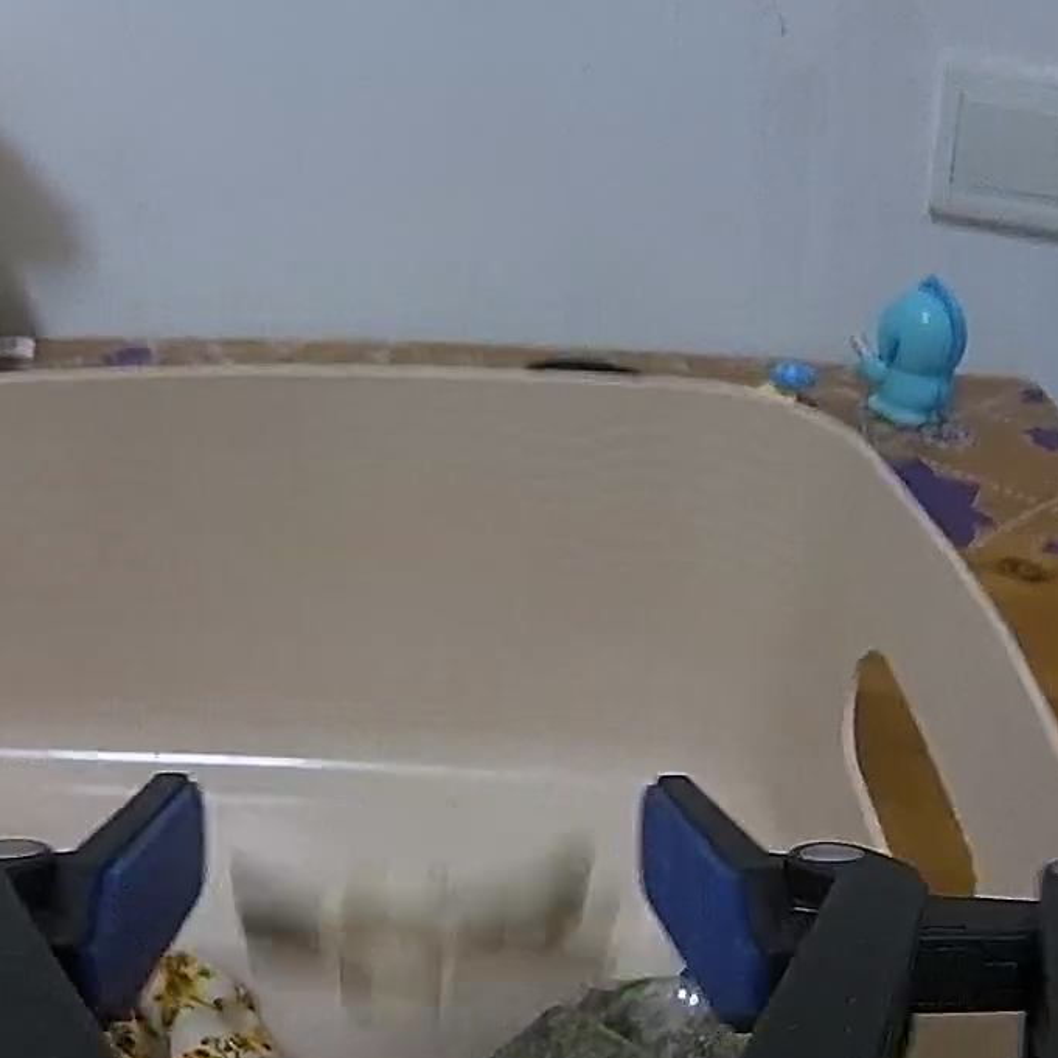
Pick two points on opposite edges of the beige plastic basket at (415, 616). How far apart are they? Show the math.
Actual span ≈ 15.9 cm
Edge pixels: (282, 368), (282, 1046)
Span in the image = 1046 - 368 = 678 px
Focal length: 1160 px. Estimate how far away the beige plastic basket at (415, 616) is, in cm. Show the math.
Depth = focal length * actual span / span in the image = 1160 * 15.9 / 678 = 27.2 cm
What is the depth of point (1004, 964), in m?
0.082
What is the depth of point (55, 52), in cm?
55.4
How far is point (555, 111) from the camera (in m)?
0.554
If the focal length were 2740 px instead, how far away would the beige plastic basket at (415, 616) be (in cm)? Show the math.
Depth = focal length * actual span / span in the image = 2740 * 15.9 / 678 = 64.3 cm
